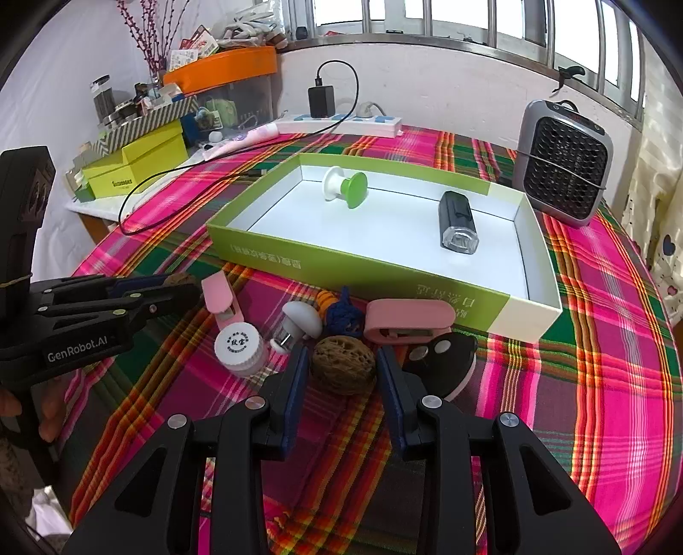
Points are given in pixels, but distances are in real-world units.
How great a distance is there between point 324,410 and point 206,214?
0.787 ft

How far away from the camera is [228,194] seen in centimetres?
28.2

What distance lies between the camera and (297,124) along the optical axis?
430 mm

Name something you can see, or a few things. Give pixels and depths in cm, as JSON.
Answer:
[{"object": "green-white spool", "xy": [345, 186], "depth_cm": 22.0}, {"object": "black lamp", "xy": [458, 224], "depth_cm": 17.9}]

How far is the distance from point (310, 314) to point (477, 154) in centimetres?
39.8

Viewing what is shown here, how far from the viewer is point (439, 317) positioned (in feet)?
0.410

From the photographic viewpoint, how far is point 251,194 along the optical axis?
0.688ft

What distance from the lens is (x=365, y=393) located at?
12.5 cm

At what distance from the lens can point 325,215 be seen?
0.228 m

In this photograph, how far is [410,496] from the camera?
0.285ft

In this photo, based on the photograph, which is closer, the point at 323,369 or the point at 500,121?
the point at 323,369

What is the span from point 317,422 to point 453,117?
1.990 feet

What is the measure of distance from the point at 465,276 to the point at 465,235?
0.102 ft

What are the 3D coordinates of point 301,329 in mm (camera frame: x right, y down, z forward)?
(-20, 23, 135)

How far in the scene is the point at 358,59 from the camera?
16.86 inches

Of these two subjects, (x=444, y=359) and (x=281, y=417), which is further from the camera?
(x=444, y=359)

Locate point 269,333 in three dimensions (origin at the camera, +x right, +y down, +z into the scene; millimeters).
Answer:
(-42, 28, 152)

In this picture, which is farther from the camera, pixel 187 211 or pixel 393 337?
pixel 187 211
